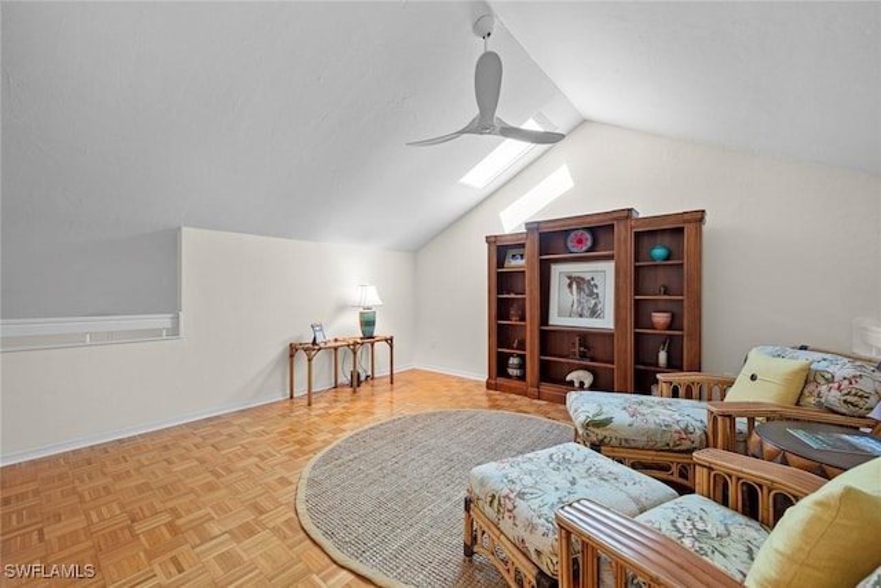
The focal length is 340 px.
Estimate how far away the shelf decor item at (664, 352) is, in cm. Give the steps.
Edges: (665, 337), (663, 368)
Physical span ≈ 28.1 cm
Apparent span = √((665 - 663)² + (368 - 337)²) = 31 px
Distance = focal length · physical span / apparent span = 340 · 28.1 / 31 = 308.2 cm
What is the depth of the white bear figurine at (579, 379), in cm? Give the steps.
Edges: (565, 379), (594, 379)
Physical span ≈ 29.6 cm
Apparent span = 594 - 565 = 29 px
Distance = focal length · physical span / apparent span = 340 · 29.6 / 29 = 347.0 cm
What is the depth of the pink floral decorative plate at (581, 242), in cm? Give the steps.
Edges: (565, 240), (594, 240)
Physical span ≈ 30.2 cm
Apparent span = 594 - 565 = 29 px
Distance = focal length · physical span / apparent span = 340 · 30.2 / 29 = 354.1 cm
